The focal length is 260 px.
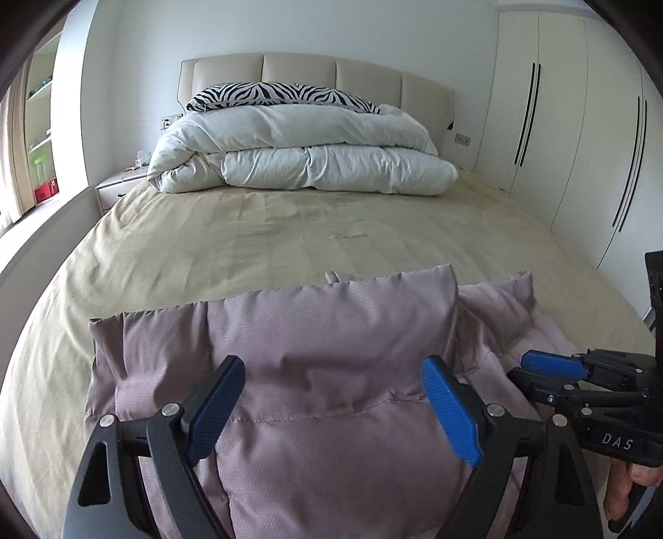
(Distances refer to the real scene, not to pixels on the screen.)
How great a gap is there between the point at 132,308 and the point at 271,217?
1.102 feet

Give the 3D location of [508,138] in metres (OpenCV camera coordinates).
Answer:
(1.471, -1.234, 1.460)

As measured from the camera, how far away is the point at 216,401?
0.077 meters

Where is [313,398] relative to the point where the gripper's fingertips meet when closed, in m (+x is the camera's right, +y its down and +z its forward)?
(-0.011, 0.032, 0.011)

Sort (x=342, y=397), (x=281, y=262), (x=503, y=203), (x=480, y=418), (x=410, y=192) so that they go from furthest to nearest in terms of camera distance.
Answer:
1. (x=503, y=203)
2. (x=410, y=192)
3. (x=281, y=262)
4. (x=342, y=397)
5. (x=480, y=418)

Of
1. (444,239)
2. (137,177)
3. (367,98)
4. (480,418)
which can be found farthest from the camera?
(367,98)

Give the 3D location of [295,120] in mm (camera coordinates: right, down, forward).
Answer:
(-97, -443, 571)

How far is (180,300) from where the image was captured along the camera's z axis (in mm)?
301

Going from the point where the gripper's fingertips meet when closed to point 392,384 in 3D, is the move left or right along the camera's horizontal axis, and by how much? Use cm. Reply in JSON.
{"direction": "right", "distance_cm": 3.8}

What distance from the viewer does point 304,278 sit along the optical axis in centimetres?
36.8

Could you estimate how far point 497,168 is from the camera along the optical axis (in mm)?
1678

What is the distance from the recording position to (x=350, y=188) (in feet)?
2.263

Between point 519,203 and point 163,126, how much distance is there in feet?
7.003

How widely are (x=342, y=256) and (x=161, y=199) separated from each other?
543mm

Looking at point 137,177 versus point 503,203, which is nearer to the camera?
point 503,203

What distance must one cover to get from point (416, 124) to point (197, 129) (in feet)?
2.190

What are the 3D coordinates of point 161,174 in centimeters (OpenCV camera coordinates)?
(-49.4, -32.4, 56.2)

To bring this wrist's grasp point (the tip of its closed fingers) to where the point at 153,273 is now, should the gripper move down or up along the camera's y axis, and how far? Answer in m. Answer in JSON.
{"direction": "up", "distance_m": 0.055}

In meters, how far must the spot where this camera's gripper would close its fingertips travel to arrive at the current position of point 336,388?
0.029

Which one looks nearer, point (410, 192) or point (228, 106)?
point (228, 106)

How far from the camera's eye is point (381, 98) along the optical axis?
1.255 metres

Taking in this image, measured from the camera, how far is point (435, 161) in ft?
2.255

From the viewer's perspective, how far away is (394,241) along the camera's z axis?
0.492 m

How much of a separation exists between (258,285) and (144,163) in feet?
5.208

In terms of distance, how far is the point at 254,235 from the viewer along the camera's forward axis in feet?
1.489

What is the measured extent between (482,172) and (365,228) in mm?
2083
